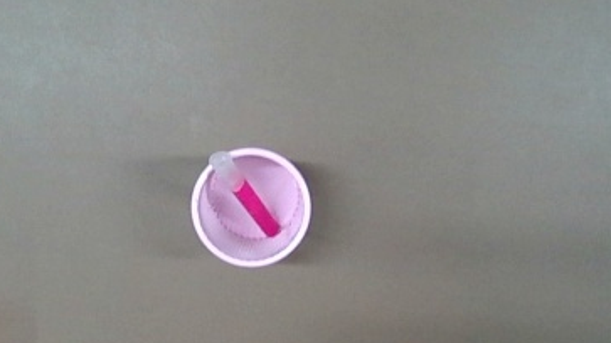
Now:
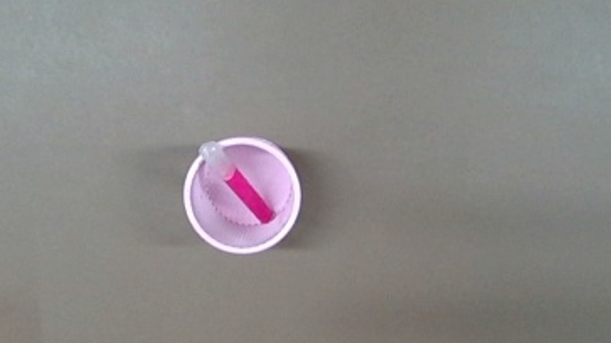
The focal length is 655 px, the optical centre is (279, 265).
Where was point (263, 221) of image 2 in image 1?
[269, 234]
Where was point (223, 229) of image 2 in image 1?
[229, 242]
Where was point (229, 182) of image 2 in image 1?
[238, 194]
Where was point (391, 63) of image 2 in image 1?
[402, 78]
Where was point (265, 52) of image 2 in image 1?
[275, 64]
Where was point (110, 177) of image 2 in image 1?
[113, 186]
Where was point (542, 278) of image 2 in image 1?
[549, 299]
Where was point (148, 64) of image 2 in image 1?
[157, 73]
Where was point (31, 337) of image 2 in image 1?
out of view
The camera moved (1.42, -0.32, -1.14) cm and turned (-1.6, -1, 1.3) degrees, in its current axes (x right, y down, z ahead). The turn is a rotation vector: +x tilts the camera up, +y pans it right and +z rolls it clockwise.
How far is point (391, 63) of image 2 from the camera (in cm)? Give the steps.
Match in image 1: (402, 78)
Lens distortion: small
With the camera's turn undone = (402, 78) rotated by (1.6, 1, -1.3) degrees = (410, 54)
Parallax in x = 410 - 391 = 19 px
Pixels from centre = 410 - 279 = 131 px
Depth = (focal length · move right - pixels from centre · move ahead) / parallax = (655 · 1.42 - 131 · (-1.14)) / 19 = (930.1 - (-149.34)) / 19 = 1079.44 / 19 = 56.8 cm
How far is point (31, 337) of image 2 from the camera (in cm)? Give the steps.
Match in image 1: out of view, so can't triangulate
Depth by eye ≈ 63.0 cm
